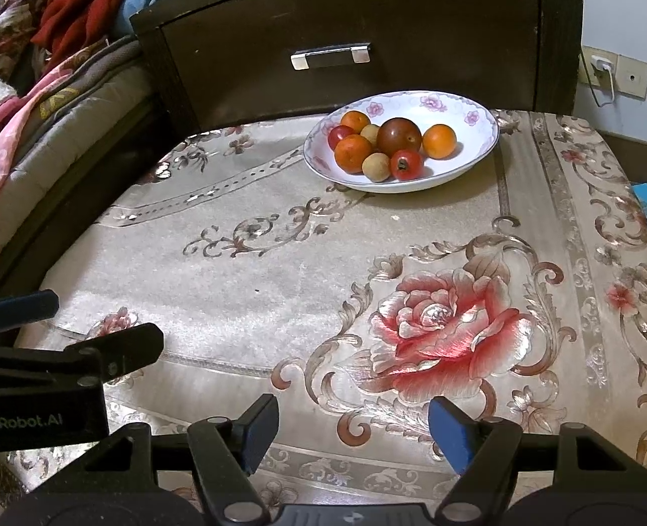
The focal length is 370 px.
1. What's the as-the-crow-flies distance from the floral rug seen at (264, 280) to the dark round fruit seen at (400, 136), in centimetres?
17.0
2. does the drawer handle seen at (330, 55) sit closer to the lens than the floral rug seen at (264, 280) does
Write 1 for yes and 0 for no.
0
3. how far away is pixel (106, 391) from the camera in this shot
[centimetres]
24.9
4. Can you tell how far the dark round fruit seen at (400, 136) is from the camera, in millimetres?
309
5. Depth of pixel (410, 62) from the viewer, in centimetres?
36.7
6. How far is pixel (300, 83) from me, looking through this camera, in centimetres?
42.8
